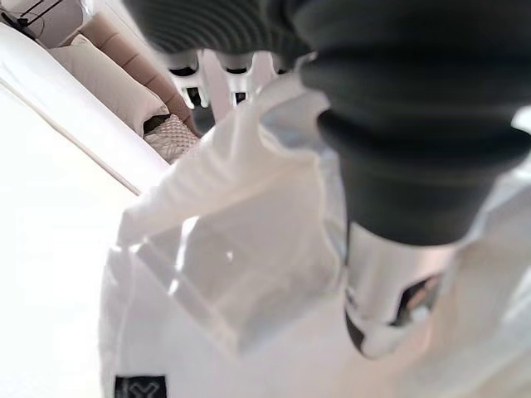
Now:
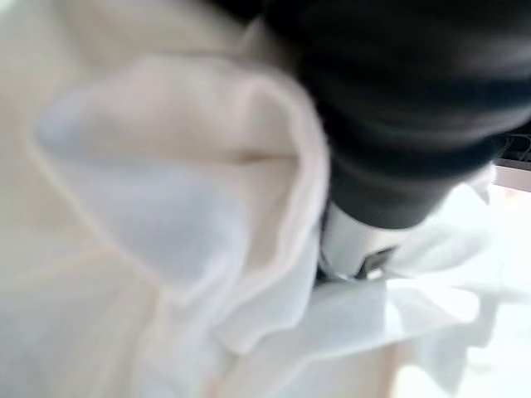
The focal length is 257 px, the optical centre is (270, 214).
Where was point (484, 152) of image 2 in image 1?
on the gripper
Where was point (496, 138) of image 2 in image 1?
on the gripper
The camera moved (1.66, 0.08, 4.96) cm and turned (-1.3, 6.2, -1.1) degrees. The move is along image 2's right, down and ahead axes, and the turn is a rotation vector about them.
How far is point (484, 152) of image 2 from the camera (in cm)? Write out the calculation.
In image 1: it moves with the camera, so can't triangulate
Estimated depth ≈ 6.3 cm
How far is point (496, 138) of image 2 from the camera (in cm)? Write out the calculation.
In image 1: it moves with the camera, so can't triangulate
Estimated depth ≈ 6.3 cm
